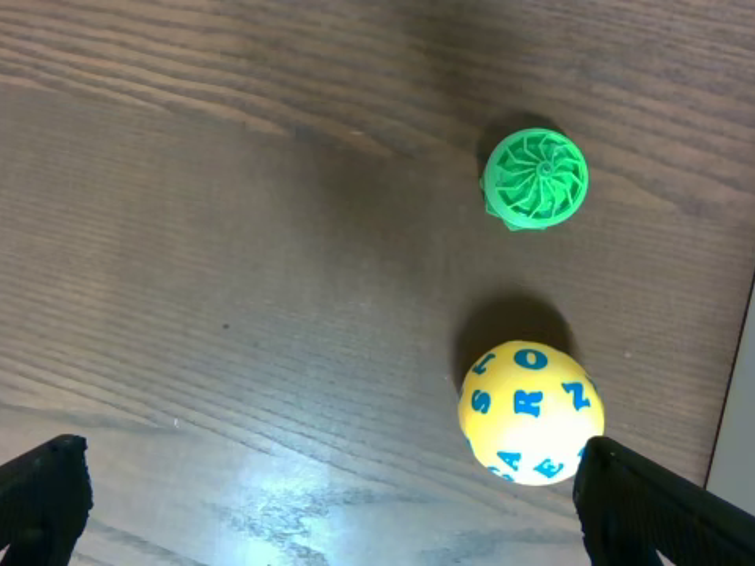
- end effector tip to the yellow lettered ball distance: 153 mm
